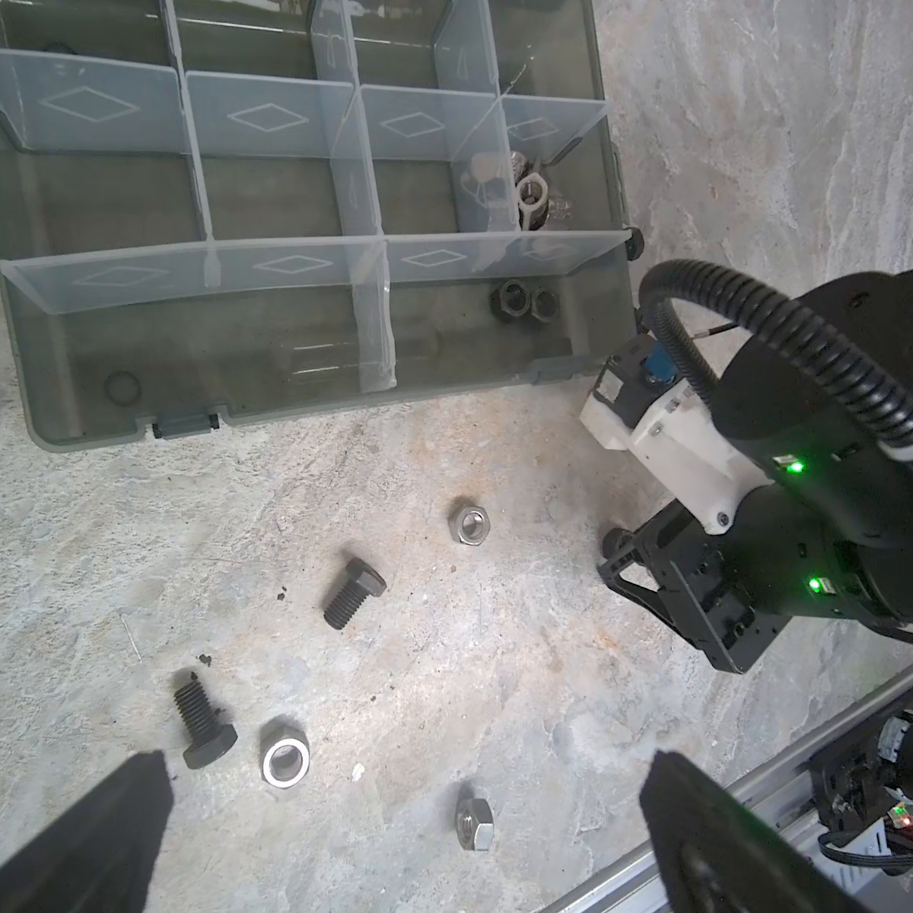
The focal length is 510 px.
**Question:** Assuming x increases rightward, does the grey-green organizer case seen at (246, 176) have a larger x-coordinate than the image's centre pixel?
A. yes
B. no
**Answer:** B

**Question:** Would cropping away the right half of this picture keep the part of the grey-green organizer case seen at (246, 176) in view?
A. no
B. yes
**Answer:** B

